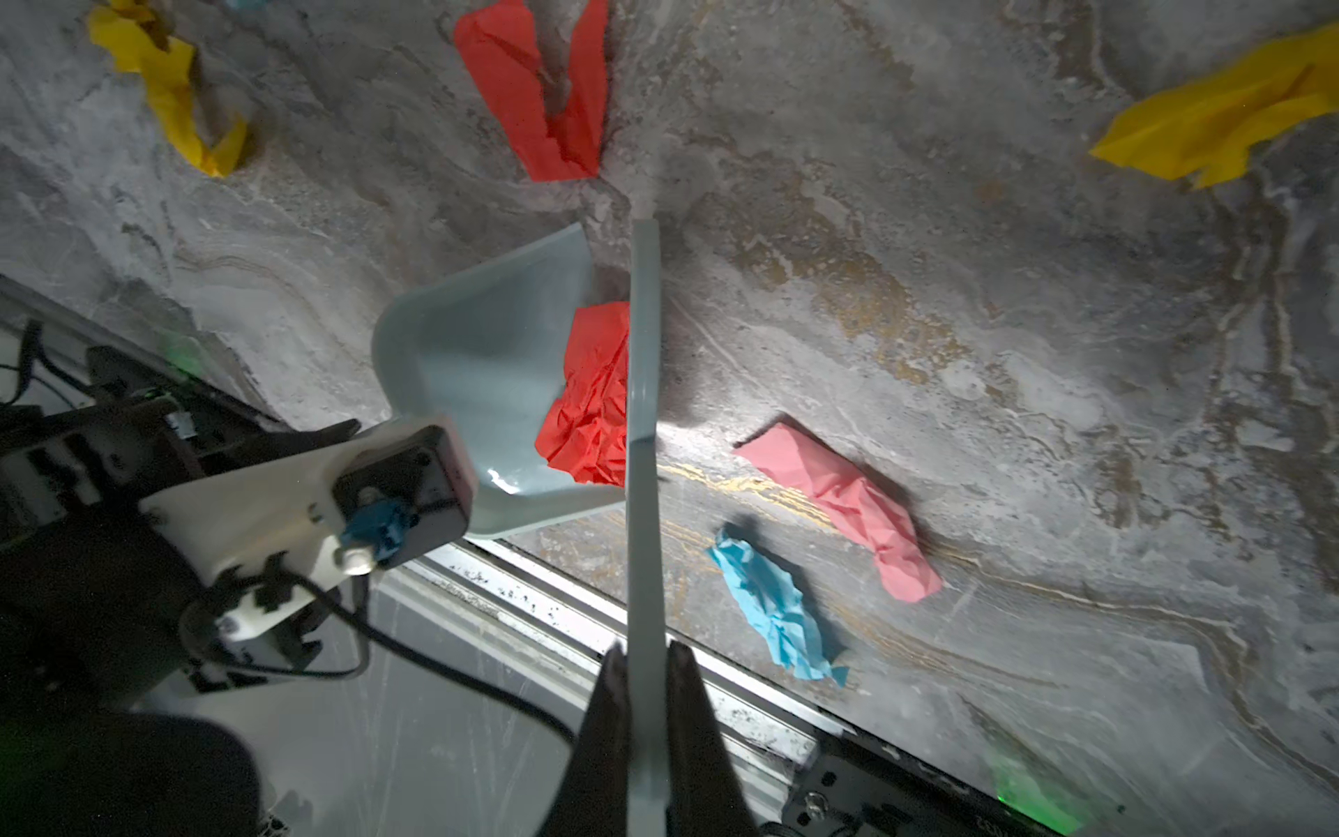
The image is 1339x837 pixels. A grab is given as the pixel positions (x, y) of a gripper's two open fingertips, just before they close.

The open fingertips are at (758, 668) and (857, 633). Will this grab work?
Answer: Yes

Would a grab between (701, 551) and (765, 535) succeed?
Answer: Yes

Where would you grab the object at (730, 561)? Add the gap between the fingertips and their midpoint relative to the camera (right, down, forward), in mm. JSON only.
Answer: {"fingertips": [[705, 594], [831, 566]], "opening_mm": 67, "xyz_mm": [60, 82, 236]}

